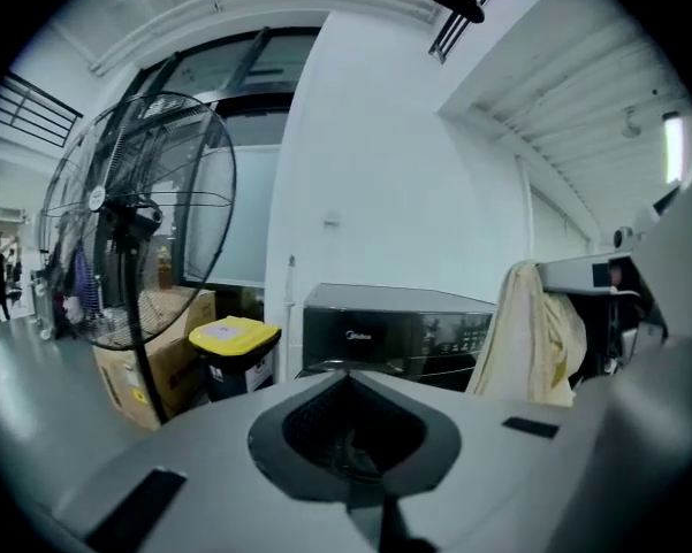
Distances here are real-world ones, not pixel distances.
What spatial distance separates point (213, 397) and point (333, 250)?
1.161 metres

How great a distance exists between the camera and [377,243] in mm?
1069

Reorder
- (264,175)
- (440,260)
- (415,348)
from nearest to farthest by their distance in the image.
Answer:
1. (415,348)
2. (440,260)
3. (264,175)

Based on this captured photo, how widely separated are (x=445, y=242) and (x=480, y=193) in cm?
60.7

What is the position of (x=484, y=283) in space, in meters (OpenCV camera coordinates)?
(1.116, 0.046, 1.189)

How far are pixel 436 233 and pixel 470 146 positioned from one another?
3.179ft

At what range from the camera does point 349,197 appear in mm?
1038

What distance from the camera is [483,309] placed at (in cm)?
36.3

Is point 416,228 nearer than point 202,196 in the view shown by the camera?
Yes

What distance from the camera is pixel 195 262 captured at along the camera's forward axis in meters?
1.250

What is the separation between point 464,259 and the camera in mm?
1152

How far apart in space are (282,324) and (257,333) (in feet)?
0.603

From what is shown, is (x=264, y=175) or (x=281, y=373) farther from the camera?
(x=264, y=175)

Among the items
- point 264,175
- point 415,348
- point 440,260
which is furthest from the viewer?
point 264,175

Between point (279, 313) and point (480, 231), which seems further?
point (480, 231)

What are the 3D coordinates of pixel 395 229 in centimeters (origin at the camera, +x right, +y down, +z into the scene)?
(31.8, -30.6, 107.9)

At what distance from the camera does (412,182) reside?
1080 millimetres

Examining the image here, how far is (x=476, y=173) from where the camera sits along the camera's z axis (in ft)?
3.758

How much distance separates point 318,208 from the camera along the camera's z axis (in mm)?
1021

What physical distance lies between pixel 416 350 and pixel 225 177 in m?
1.830

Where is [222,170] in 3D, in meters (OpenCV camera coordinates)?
(-1.094, -0.961, 1.228)

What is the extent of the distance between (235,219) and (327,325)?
1.433 m

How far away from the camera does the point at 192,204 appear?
1204 mm
